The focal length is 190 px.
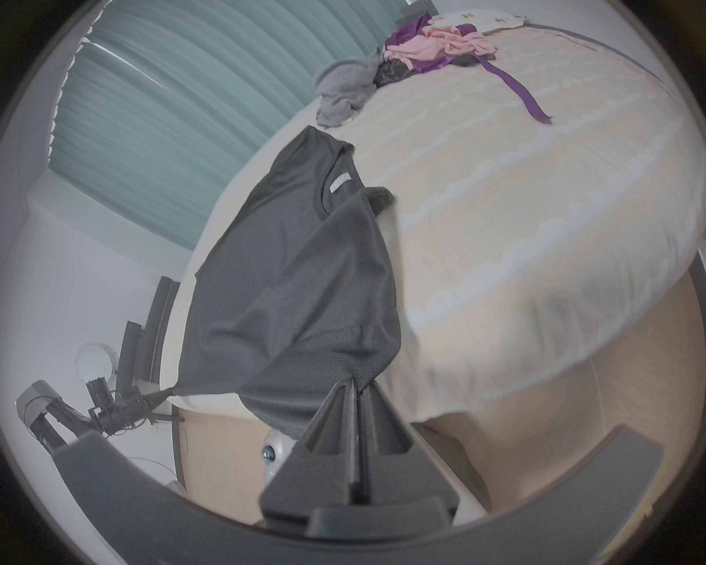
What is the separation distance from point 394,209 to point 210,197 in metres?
2.223

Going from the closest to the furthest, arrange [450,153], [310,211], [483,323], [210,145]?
1. [483,323]
2. [450,153]
3. [310,211]
4. [210,145]

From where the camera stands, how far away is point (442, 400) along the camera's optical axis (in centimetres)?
10.1

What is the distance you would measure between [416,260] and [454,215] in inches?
1.82

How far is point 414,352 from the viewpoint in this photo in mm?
113

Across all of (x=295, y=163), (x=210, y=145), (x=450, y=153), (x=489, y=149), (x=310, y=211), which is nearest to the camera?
(x=489, y=149)

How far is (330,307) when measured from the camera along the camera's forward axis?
15.4 cm

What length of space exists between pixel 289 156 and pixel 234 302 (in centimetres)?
29.3

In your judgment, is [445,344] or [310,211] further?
[310,211]

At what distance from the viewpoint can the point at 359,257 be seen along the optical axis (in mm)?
151

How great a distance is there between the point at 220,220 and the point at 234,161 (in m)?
1.171

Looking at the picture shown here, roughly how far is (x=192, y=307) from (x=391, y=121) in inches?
24.48

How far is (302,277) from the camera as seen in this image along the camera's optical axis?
7.15 inches

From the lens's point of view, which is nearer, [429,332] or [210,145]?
[429,332]

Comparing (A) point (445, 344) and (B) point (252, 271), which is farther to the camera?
(B) point (252, 271)

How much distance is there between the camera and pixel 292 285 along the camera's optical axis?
0.187 meters

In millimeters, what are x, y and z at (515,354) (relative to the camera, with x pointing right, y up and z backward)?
(92, -41, -83)

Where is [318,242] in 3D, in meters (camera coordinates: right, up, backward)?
(-0.032, 0.038, -0.174)

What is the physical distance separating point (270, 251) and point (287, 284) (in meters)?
0.097

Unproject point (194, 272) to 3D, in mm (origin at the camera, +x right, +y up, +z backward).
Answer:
(-635, 43, -630)

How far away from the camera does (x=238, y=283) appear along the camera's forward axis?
0.290 meters

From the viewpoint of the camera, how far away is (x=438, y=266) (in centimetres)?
12.3

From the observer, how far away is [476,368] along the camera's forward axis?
9.3 centimetres
